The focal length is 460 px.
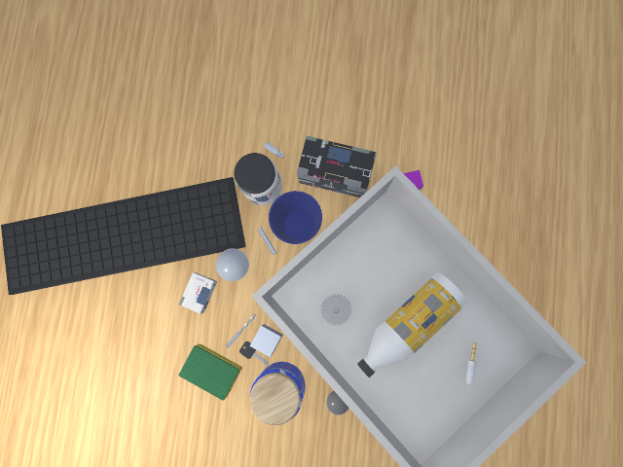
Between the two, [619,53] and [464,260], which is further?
[619,53]

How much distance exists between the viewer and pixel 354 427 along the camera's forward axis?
0.782m

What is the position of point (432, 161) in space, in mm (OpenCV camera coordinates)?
(220, -132, 835)

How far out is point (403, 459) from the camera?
65.9 centimetres

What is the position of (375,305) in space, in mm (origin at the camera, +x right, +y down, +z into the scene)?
(112, 127, 803)

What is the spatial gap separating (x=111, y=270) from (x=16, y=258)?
0.176 meters

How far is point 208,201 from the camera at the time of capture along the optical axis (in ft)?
2.705

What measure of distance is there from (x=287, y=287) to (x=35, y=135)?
561 millimetres

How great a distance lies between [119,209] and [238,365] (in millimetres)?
351

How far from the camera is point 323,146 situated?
2.536ft

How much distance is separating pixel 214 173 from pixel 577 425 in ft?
2.505

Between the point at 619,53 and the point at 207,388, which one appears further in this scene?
the point at 619,53

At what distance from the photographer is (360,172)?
0.765 metres

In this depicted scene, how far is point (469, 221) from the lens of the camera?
2.684ft

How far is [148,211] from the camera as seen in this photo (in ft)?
2.723

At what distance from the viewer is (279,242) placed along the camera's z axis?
2.714ft

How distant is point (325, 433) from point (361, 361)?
147mm

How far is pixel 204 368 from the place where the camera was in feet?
2.540

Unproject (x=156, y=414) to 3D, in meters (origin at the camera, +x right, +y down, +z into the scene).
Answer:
(-0.270, 0.316, 0.798)

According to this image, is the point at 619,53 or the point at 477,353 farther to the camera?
the point at 619,53

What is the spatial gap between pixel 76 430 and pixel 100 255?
30.7 centimetres
